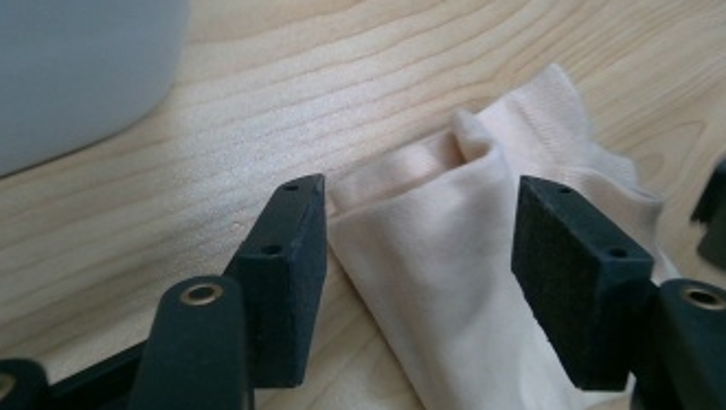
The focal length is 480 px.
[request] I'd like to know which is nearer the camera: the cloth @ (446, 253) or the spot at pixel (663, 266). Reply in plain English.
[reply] The cloth @ (446, 253), by the look of it.
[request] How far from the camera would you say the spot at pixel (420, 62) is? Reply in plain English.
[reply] Estimated at 18 cm.
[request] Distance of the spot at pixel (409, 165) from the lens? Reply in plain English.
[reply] Roughly 15 cm from the viewpoint.
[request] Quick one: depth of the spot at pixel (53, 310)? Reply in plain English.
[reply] Roughly 11 cm from the viewpoint.
